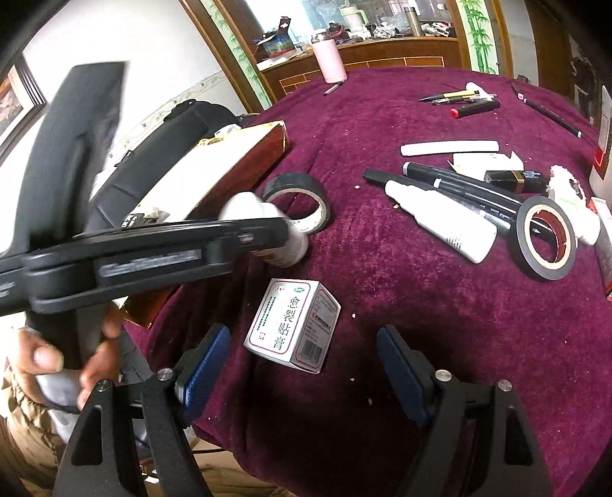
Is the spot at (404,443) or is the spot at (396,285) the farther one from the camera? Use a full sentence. Measured from the camera, the farther of the spot at (404,443) and the spot at (396,285) is the spot at (396,285).
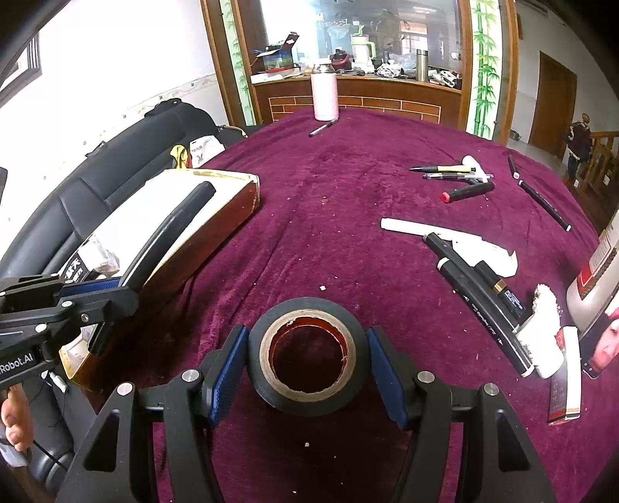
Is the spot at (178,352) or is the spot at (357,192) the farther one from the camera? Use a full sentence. Measured from the camera, the farther of the spot at (178,352) and the spot at (357,192) is the spot at (357,192).
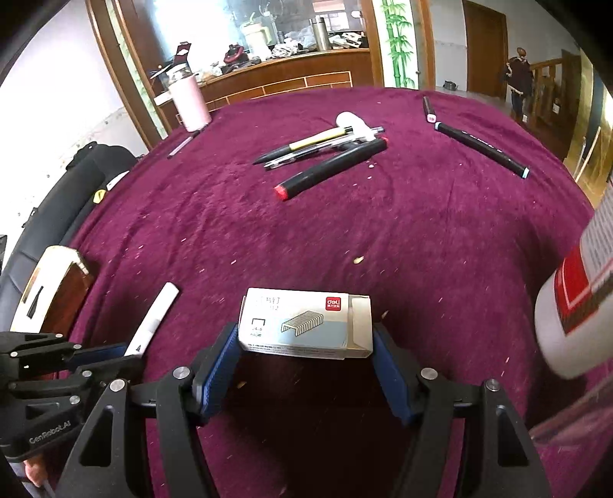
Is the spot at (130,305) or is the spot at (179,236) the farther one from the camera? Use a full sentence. Measured from the camera, the farther of the spot at (130,305) and the spot at (179,236) is the spot at (179,236).
